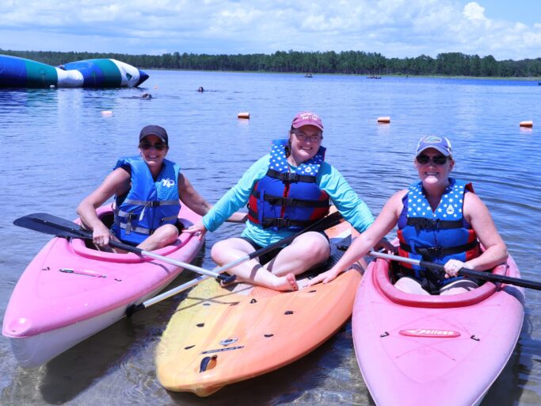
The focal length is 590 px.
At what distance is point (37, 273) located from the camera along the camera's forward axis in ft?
12.5

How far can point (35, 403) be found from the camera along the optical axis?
316 cm

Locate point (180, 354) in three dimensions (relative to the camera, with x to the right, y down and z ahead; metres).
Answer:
(-0.49, 0.82, 3.22)

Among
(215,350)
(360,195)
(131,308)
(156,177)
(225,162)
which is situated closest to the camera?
(215,350)

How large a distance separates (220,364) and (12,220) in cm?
456

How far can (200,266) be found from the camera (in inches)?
217

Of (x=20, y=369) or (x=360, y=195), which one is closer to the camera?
(x=20, y=369)

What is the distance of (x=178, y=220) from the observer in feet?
16.6

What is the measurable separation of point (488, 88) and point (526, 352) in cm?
6200

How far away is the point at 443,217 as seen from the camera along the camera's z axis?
3582 mm

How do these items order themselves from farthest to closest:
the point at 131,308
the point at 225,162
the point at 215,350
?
the point at 225,162 > the point at 131,308 > the point at 215,350

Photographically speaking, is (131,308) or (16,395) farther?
(131,308)

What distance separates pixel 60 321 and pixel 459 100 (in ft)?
109

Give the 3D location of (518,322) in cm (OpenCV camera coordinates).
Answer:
(137, 66, 329)

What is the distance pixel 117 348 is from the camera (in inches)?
149

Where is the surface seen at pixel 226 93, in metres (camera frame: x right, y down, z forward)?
(-2.71, -6.70, 36.28)

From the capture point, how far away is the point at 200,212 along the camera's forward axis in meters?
4.95

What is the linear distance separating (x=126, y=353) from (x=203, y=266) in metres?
1.81

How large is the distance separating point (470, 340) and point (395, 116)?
19.3m

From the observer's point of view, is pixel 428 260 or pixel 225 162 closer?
pixel 428 260

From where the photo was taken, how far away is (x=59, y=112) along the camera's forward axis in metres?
19.9

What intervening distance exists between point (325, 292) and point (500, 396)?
1176mm

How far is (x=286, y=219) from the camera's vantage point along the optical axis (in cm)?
429
